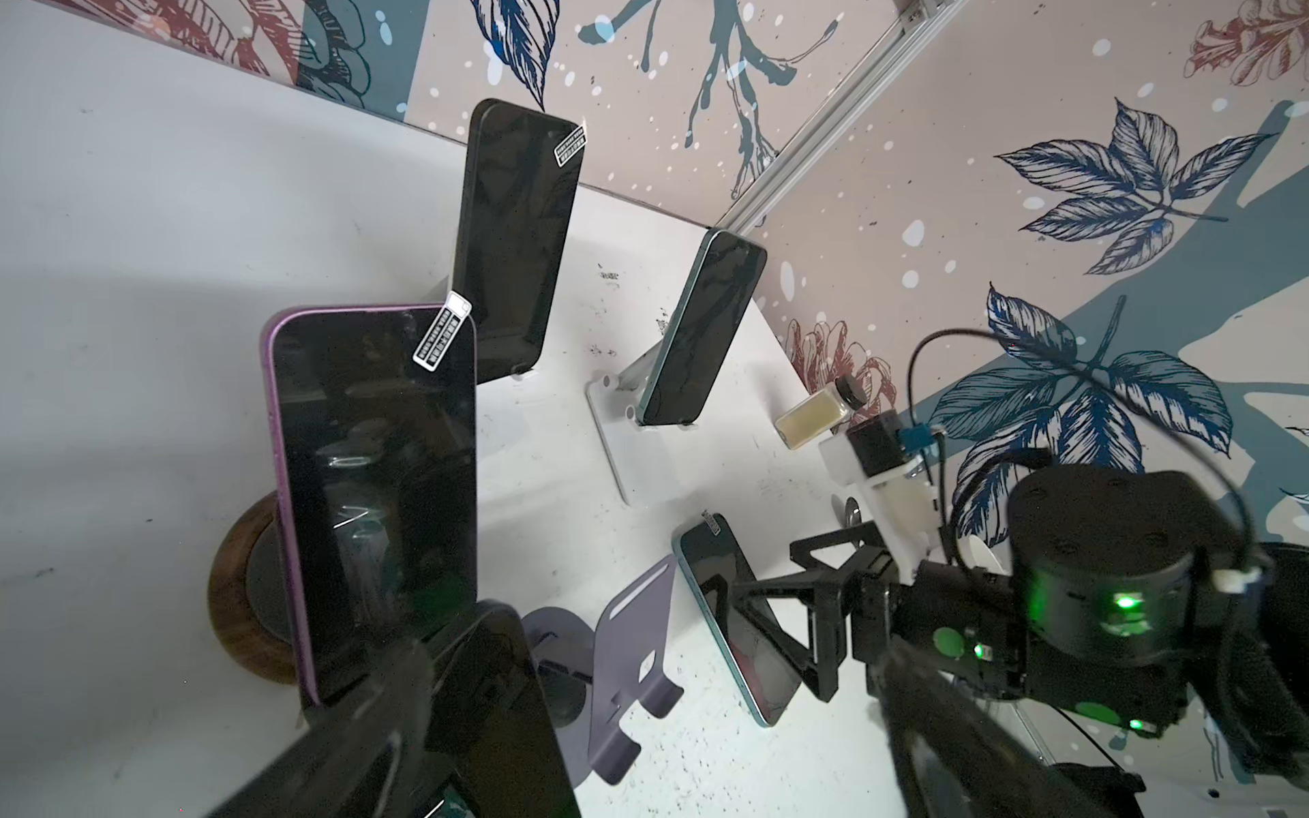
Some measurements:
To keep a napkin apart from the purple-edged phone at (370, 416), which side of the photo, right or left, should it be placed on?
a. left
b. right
b
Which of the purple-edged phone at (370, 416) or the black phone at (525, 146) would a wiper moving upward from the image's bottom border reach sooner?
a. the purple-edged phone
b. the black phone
a
